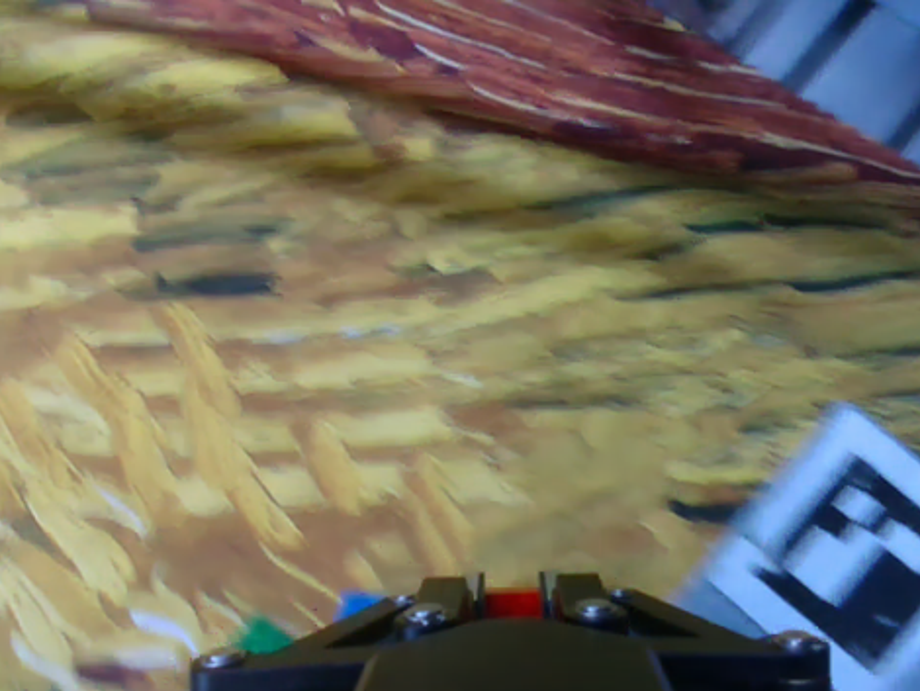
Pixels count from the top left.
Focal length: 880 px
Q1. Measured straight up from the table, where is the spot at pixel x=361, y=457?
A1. Around 0.0 cm

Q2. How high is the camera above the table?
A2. Around 30.2 cm

